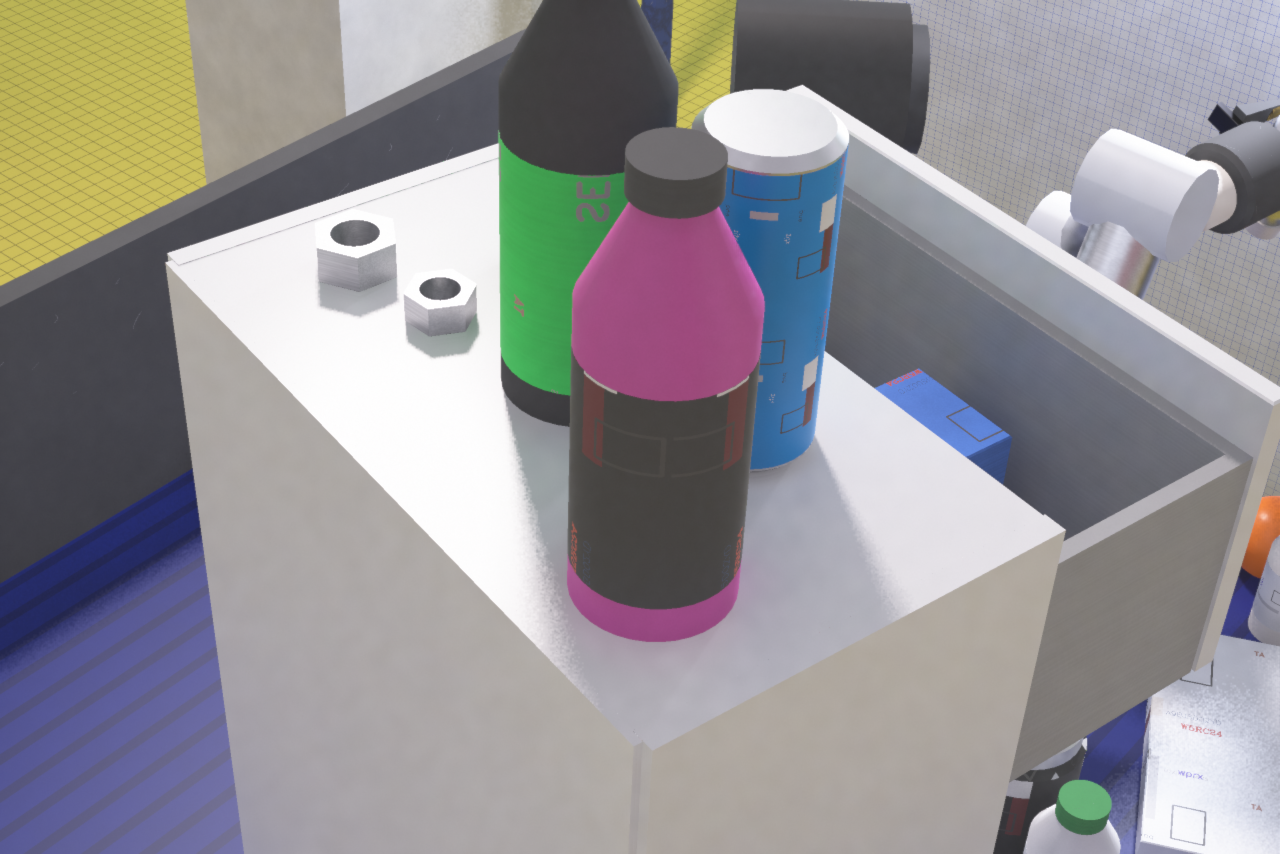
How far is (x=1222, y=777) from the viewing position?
1.272m

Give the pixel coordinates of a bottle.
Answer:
(663, 400)

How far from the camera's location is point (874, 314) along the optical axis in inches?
38.45

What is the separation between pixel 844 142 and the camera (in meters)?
0.663

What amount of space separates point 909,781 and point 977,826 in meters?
0.073

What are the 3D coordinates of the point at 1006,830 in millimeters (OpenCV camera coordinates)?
(222, 245, 1206)

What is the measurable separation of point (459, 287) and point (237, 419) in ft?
0.361

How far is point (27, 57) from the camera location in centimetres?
349.7

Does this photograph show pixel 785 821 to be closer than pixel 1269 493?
Yes

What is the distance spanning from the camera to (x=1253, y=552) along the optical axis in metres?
1.427

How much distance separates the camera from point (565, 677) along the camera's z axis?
647 mm

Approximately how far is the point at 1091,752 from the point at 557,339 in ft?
2.362

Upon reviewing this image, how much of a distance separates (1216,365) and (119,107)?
283.8 cm

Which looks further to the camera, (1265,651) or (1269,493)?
(1269,493)

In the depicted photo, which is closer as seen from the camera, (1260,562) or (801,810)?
(801,810)

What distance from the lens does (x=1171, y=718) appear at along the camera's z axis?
1.311 m

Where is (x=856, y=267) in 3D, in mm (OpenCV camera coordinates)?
(106, -78, 975)

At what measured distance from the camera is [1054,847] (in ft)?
3.733
